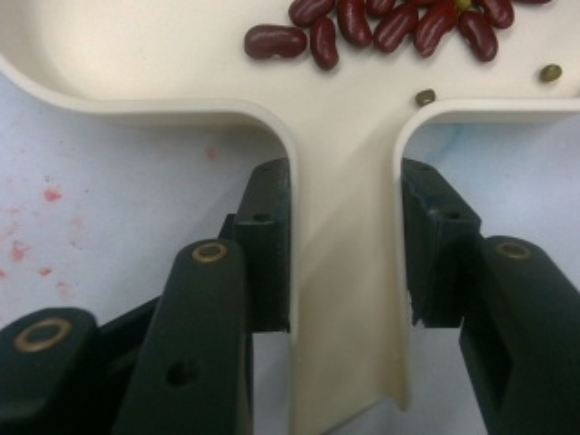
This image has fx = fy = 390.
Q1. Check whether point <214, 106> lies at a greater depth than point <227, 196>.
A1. No

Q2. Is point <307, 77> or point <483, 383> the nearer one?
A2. The closer one is point <483, 383>.

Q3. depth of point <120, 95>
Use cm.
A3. Roughly 10.5 centimetres.

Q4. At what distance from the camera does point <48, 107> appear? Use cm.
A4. I'd say 11.6 centimetres.

